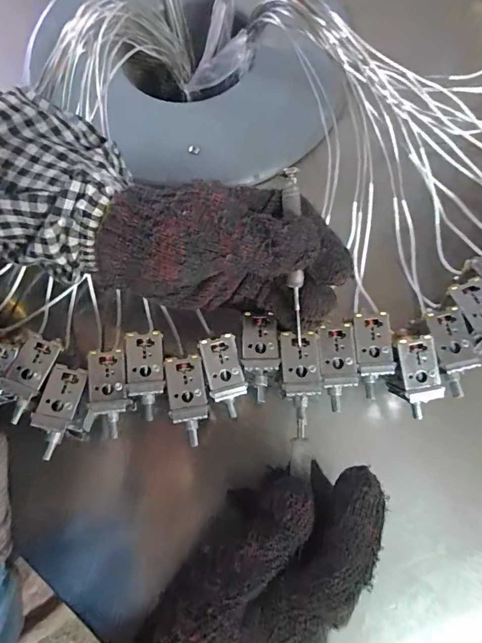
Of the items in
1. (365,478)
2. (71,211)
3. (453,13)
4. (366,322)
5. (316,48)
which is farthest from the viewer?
(453,13)

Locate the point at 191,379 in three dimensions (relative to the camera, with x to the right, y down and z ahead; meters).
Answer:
(-0.030, 0.035, 0.242)

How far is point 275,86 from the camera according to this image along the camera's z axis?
1.192ft

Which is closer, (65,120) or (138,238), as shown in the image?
(138,238)

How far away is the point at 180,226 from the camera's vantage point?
212 millimetres

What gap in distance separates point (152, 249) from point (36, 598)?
1.317 feet

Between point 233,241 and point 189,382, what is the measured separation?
0.088m

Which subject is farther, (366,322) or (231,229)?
(366,322)

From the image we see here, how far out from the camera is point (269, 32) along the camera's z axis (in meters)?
0.339

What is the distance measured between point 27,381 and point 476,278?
0.933ft

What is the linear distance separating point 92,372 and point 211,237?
0.365 feet

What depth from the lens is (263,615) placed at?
178 mm

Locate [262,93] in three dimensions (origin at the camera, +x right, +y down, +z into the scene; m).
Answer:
(0.020, -0.206, 0.364)

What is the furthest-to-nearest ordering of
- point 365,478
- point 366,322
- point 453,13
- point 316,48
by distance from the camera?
point 453,13
point 316,48
point 366,322
point 365,478

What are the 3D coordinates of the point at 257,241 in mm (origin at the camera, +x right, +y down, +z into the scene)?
(9, -42, 212)

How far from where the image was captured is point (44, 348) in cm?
25.1

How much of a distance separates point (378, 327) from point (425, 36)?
0.404 meters

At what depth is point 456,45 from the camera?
0.444 meters

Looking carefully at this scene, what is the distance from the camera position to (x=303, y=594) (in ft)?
0.594

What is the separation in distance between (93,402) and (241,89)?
0.302 meters

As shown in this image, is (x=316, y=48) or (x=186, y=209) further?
(x=316, y=48)

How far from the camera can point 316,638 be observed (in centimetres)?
17.6

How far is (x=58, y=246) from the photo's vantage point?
0.237 metres
